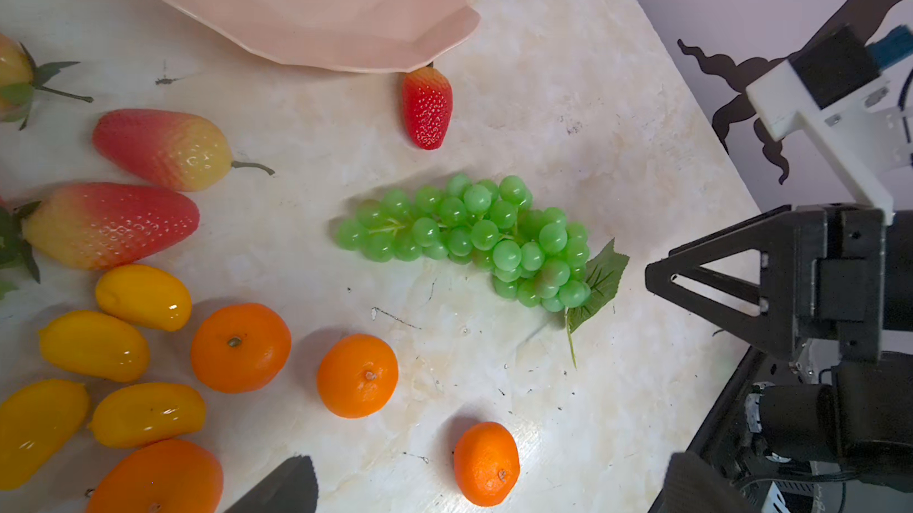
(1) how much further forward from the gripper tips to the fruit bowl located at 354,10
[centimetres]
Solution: 29.1 centimetres
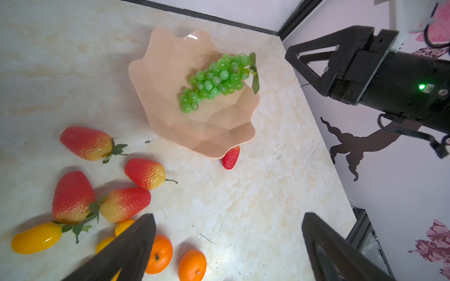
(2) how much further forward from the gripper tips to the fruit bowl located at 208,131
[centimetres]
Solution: 23.3 centimetres
